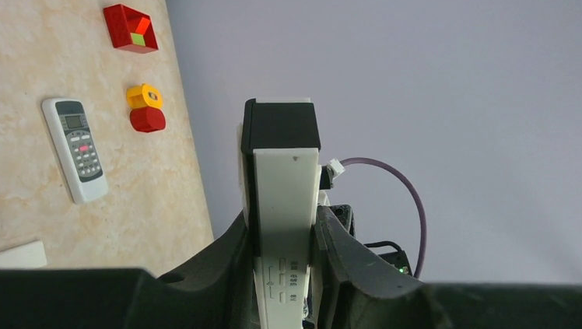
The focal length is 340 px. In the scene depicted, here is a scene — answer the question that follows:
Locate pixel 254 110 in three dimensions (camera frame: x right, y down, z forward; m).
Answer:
(-0.011, -0.017, 0.104)

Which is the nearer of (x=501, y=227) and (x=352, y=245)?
(x=352, y=245)

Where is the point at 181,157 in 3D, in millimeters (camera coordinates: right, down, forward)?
(-241, -15, 738)

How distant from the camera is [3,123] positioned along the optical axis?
0.343m

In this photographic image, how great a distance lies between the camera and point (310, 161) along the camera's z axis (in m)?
0.096

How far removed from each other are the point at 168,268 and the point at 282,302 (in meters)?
0.518

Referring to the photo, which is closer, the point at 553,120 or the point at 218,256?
the point at 218,256

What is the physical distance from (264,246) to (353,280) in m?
0.047

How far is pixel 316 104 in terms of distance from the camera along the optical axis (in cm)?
82.9

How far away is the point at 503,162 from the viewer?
77.3cm

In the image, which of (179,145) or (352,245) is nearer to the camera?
(352,245)

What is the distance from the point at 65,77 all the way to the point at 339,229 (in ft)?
1.544

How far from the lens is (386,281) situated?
0.078 metres

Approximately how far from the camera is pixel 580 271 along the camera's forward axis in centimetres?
77.0

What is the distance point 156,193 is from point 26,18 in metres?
0.316

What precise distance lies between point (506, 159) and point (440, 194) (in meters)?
0.166

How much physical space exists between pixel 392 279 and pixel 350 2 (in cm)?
84.0

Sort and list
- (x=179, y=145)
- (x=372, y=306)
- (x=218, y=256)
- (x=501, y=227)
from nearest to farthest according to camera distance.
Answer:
(x=372, y=306) < (x=218, y=256) < (x=179, y=145) < (x=501, y=227)

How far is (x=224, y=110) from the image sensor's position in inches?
33.92

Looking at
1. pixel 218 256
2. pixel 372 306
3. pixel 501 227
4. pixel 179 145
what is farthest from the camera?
pixel 501 227

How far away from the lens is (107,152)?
0.497 m

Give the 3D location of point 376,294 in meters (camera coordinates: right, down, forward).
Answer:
(0.016, 0.025, 0.064)

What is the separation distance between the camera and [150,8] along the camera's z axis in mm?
719
